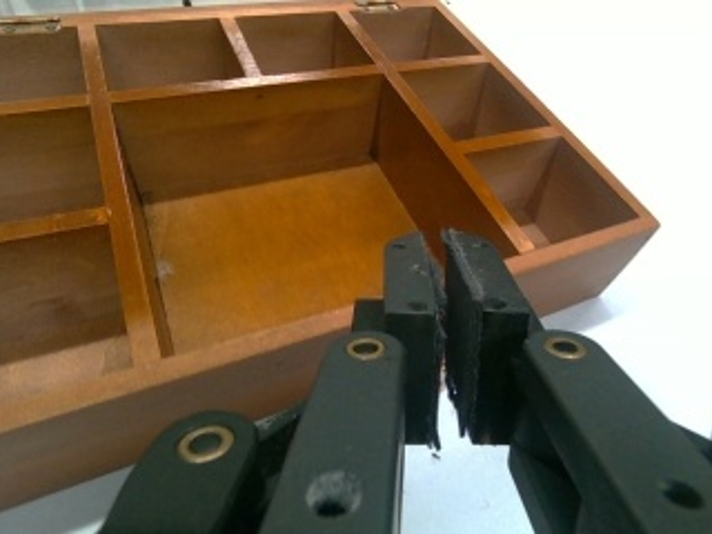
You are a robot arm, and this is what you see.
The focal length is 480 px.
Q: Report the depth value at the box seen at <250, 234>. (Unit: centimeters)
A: 22.3 cm.
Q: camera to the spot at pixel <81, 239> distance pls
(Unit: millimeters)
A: 158 mm.
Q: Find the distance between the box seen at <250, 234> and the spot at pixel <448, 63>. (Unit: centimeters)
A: 13.1 cm.
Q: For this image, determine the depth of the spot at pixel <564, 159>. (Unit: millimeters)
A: 217 mm.
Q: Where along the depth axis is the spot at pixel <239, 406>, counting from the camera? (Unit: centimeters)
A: 15.8 cm.
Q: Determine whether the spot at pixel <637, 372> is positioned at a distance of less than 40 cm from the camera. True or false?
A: True.
